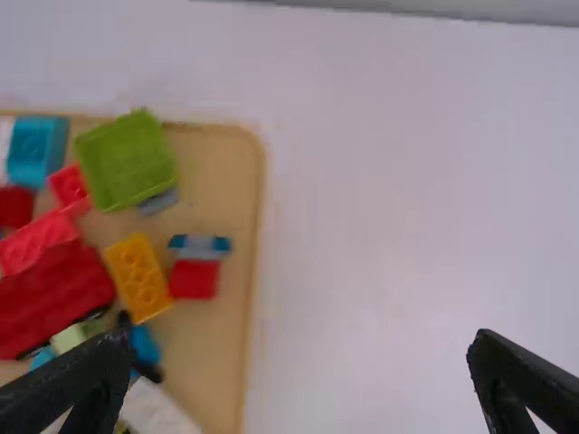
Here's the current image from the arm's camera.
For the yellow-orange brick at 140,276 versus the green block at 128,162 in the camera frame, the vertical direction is down.
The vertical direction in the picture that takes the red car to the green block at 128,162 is up.
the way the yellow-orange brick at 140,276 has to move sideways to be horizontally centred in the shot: right.
